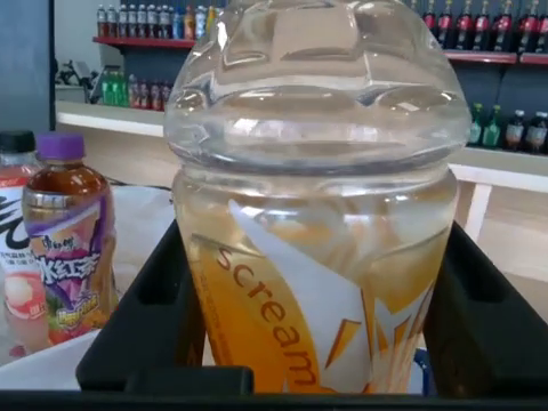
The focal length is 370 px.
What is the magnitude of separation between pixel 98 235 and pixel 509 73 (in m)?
2.17

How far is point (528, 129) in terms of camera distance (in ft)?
5.86

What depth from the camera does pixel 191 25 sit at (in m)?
2.22

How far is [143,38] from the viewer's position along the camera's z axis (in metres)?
2.23

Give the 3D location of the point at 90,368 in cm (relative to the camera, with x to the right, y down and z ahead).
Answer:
(-3.4, 3.1, 7.1)

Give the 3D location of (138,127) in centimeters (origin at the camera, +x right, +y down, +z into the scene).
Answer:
(-24.2, -14.0, 67.5)

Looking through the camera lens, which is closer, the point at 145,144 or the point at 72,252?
the point at 72,252

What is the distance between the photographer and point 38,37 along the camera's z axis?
68.1 centimetres

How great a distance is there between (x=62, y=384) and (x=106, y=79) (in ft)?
7.15

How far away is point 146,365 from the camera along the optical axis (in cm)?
7.1

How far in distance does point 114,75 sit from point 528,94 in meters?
2.23

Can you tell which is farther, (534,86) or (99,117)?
(534,86)

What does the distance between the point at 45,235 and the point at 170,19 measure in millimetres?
2270

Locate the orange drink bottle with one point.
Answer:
[317,171]

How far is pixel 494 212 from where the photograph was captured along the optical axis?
1.855 ft

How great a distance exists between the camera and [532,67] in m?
1.82

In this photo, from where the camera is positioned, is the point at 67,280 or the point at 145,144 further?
the point at 145,144

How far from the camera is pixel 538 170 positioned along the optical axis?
1.571 ft
